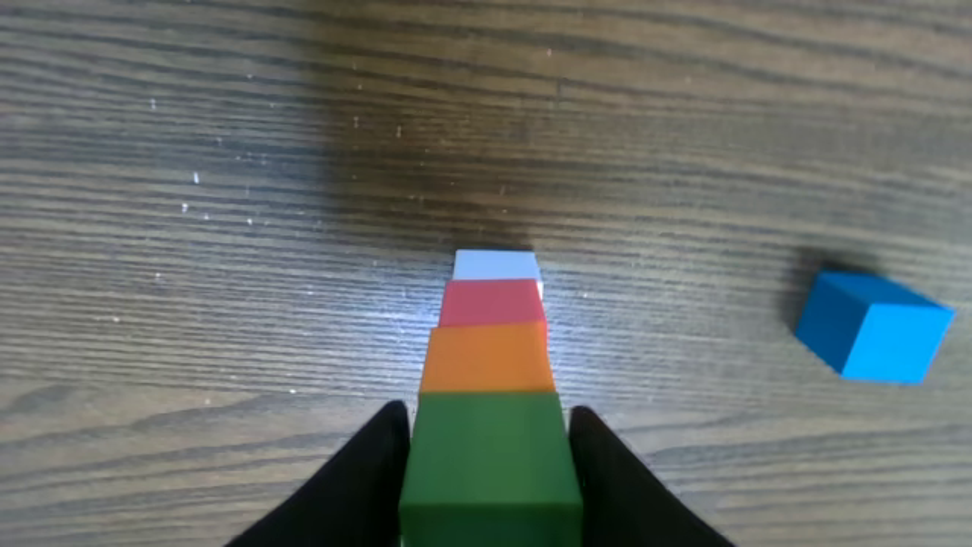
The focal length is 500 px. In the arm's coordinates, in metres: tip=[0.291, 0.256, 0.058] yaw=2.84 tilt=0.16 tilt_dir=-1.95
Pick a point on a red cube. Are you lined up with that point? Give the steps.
Red cube: pixel (492, 304)
Going straight down, the gripper lands at: (485, 296)
Offset right in the image ≈ 0.002 m
Offset up in the image ≈ 0.015 m
Image right, in the arm's axes = (cos(yaw), sin(yaw)) = (cos(2.84), sin(2.84)) = (-0.955, 0.297)
Image up, in the arm's axes = (-sin(yaw), cos(yaw)) = (-0.297, -0.955)
Move = offset right × image right + offset up × image up = 0.002 × (-0.955, 0.297) + 0.015 × (-0.297, -0.955) = (-0.006, -0.014) m
Target = tip + move = (0.291, 0.256) + (-0.006, -0.014) = (0.285, 0.242) m
Length of the move = √((-0.006)² + (-0.014)²) = 0.015 m
Lined up (within 0.02 m)? 0.015 < 0.02, so yes
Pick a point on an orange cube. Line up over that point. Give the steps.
Orange cube: pixel (489, 360)
Going straight down, the gripper lands at: (485, 296)
Offset right in the image ≈ 0.000 m
Offset up in the image ≈ 0.013 m (measured in the arm's xy plane; from this camera angle, the point appears below the landing spot)
Image right, in the arm's axes = (cos(yaw), sin(yaw)) = (cos(2.84), sin(2.84)) = (-0.955, 0.297)
Image up, in the arm's axes = (-sin(yaw), cos(yaw)) = (-0.297, -0.955)
Move = offset right × image right + offset up × image up = 0.000 × (-0.955, 0.297) + 0.013 × (-0.297, -0.955) = (-0.004, -0.012) m
Target = tip + move = (0.291, 0.256) + (-0.004, -0.012) = (0.287, 0.244) m
Length of the move = √((-0.004)² + (-0.012)²) = 0.013 m
Lined up before moving (within 0.02 m)? 0.013 < 0.02, so yes
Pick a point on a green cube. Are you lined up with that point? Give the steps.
Green cube: pixel (489, 455)
Going straight down, the gripper lands at: (485, 296)
Offset right in the image ≈ 0.000 m
Offset up in the image ≈ 0.009 m (measured in the arm's xy plane; from this camera angle, the point appears below the landing spot)
Image right, in the arm's axes = (cos(yaw), sin(yaw)) = (cos(2.84), sin(2.84)) = (-0.955, 0.297)
Image up, in the arm's axes = (-sin(yaw), cos(yaw)) = (-0.297, -0.955)
Move = offset right × image right + offset up × image up = 0.000 × (-0.955, 0.297) + 0.009 × (-0.297, -0.955) = (-0.003, -0.009) m
Target = tip + move = (0.291, 0.256) + (-0.003, -0.009) = (0.288, 0.247) m
Length of the move = √((-0.003)² + (-0.009)²) = 0.009 m
Lined up (within 0.02 m)? 0.009 < 0.02, so yes
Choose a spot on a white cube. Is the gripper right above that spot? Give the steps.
White cube: pixel (497, 266)
Going straight down, the gripper lands at: (485, 296)
Offset right in the image ≈ 0.003 m
Offset up in the image ≈ 0.015 m
Image right, in the arm's axes = (cos(yaw), sin(yaw)) = (cos(2.84), sin(2.84)) = (-0.955, 0.297)
Image up, in the arm's axes = (-sin(yaw), cos(yaw)) = (-0.297, -0.955)
Move = offset right × image right + offset up × image up = 0.003 × (-0.955, 0.297) + 0.015 × (-0.297, -0.955) = (-0.007, -0.013) m
Target = tip + move = (0.291, 0.256) + (-0.007, -0.013) = (0.284, 0.243) m
Length of the move = √((-0.007)² + (-0.013)²) = 0.015 m
Lined up (within 0.02 m)? 0.015 < 0.02, so yes
